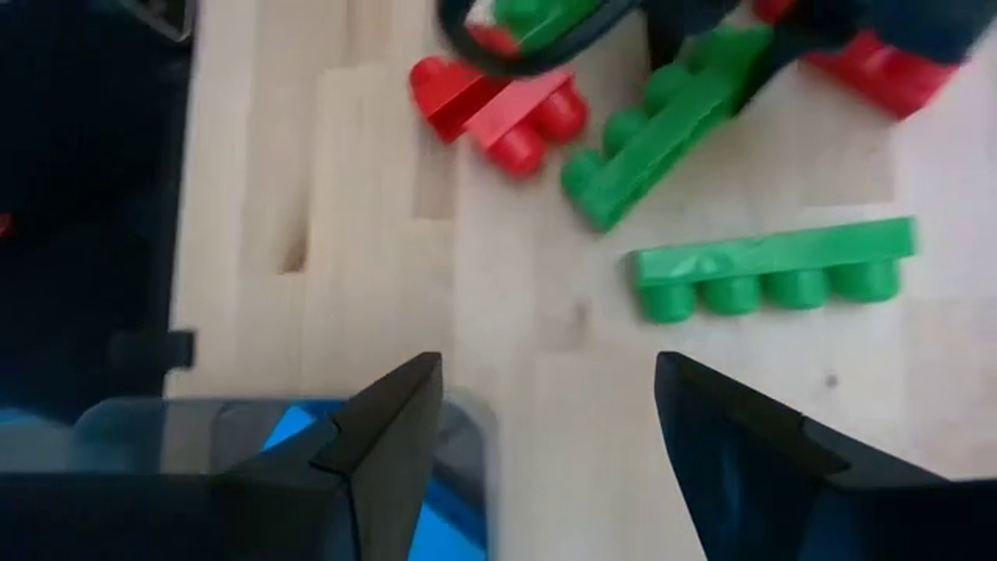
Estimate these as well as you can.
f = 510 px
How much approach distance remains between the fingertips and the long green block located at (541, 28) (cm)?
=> I'd say 20.8 centimeters.
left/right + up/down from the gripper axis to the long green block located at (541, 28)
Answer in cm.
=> Go 1.0 centimeters right and 8.9 centimeters up.
